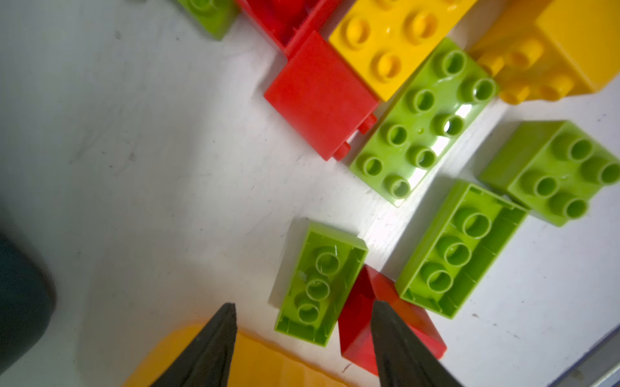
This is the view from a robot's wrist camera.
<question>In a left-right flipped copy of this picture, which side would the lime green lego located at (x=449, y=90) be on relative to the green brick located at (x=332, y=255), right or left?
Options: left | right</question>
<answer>left</answer>
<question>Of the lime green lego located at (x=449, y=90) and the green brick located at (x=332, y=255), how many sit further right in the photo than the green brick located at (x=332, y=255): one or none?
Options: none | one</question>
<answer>one</answer>
